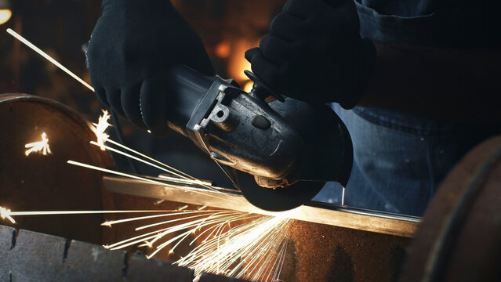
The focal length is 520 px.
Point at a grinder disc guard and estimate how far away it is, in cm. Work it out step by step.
Position in the image: (313, 160)
Edge pixels: (267, 210), (336, 114)
Apparent size = sqrt((336 - 267)**2 + (210 - 114)**2) = 118 px
Physical size ~ 12.0 cm
Distance from the camera = focal length * physical size / apparent size = 520 * 12.0 / 118 = 52.9 cm
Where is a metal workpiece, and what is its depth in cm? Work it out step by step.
Position in the image: (244, 204)
Edge pixels: (103, 178), (415, 228)
Apparent size = sqrt((415 - 103)**2 + (228 - 178)**2) = 316 px
Physical size ~ 37.2 cm
Distance from the camera = focal length * physical size / apparent size = 520 * 37.2 / 316 = 61.2 cm
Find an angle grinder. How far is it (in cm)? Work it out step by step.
Position in the image: (260, 137)
Edge pixels: (169, 90), (346, 181)
Apparent size = sqrt((346 - 169)**2 + (181 - 90)**2) = 199 px
Physical size ~ 19.4 cm
Distance from the camera = focal length * physical size / apparent size = 520 * 19.4 / 199 = 50.7 cm
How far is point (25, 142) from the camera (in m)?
0.624
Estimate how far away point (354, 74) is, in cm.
52.4
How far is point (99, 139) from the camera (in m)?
0.697
